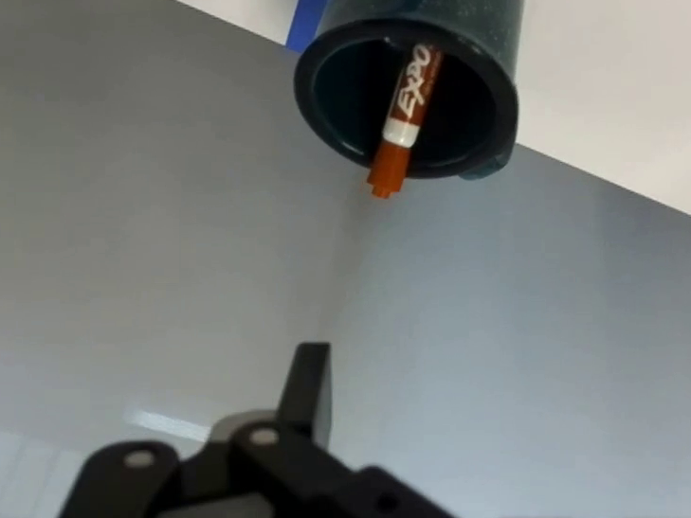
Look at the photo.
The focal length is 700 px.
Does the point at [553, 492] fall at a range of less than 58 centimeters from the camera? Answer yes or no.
no

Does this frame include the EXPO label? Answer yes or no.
yes

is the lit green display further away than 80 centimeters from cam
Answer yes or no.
lit green display not found

